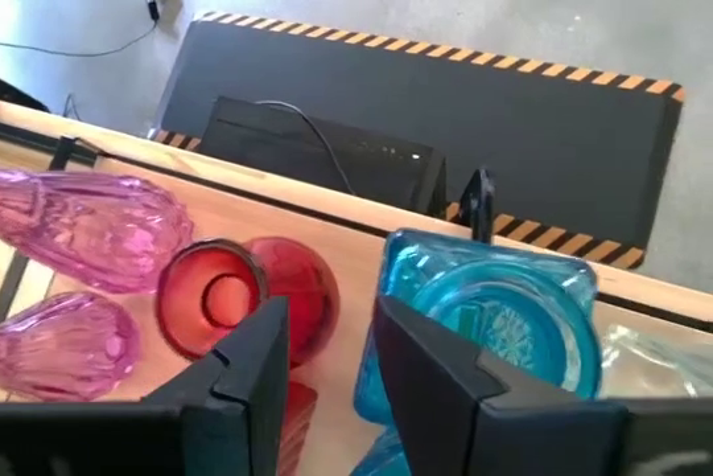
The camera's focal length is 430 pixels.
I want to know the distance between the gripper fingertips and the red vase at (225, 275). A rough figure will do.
It's 6 cm.
